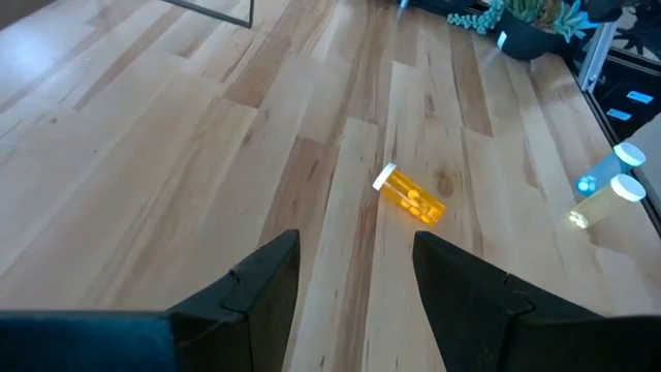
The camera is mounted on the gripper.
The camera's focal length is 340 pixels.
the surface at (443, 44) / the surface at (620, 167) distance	297 mm
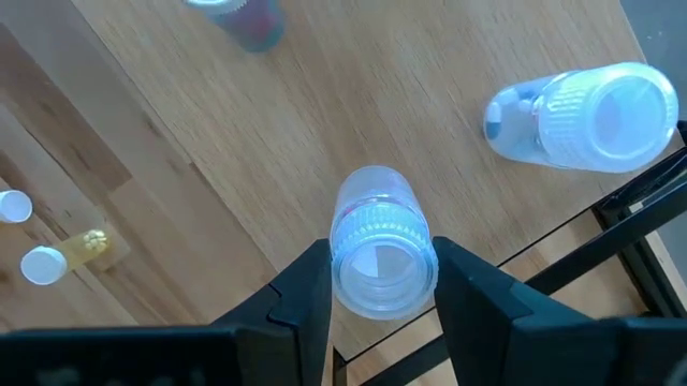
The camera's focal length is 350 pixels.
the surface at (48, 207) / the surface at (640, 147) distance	398 mm
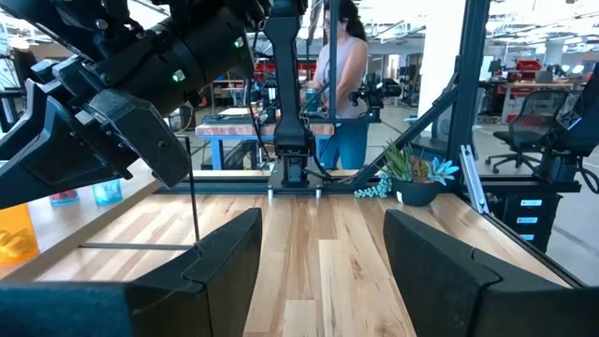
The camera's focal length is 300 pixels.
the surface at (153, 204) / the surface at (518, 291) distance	703 mm
